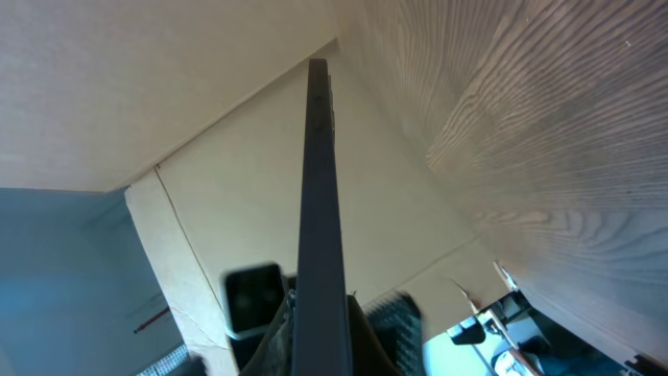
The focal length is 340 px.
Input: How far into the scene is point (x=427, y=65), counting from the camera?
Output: About 16.4 inches.
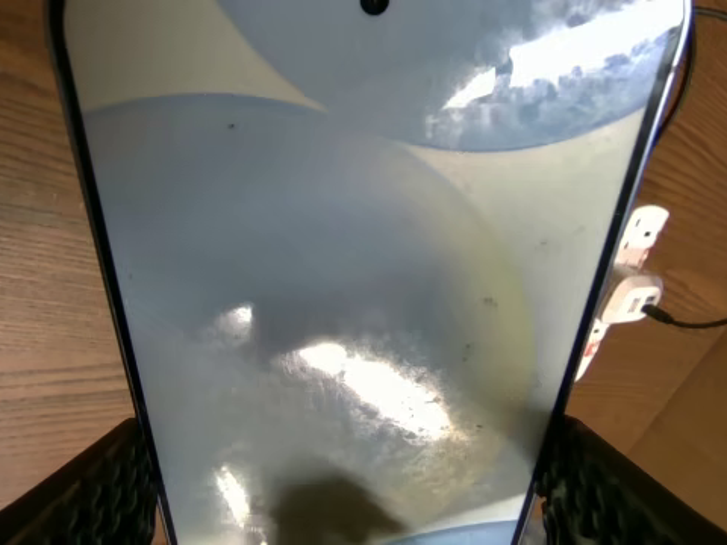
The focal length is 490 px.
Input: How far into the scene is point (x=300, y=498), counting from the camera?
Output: About 3.7 inches.
